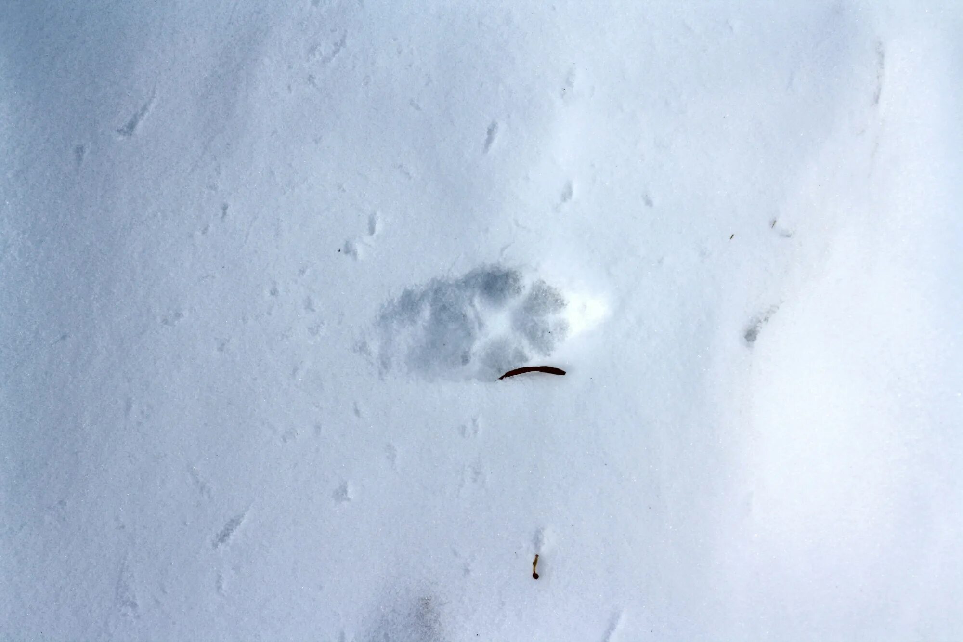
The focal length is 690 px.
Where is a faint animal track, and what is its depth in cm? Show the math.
Pixel: (469, 326)
Opposite edges: (367, 343), (563, 310)
Size in the image = sqrt((563 - 367)**2 + (343 - 310)**2) = 199 px
Real size ~ 9.4 cm
Distance from the camera = focal length * real size / size in the image = 690 * 9.4 / 199 = 32.6 cm
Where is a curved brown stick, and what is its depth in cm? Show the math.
Pixel: (531, 369)
Opposite edges: (498, 378), (563, 370)
Size in the image = sqrt((563 - 498)**2 + (378 - 370)**2) = 65 px
Real size ~ 3.1 cm
Distance from the camera = focal length * real size / size in the image = 690 * 3.1 / 65 = 32.9 cm
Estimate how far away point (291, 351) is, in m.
0.330
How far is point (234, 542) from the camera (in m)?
0.324
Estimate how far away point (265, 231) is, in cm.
33.6
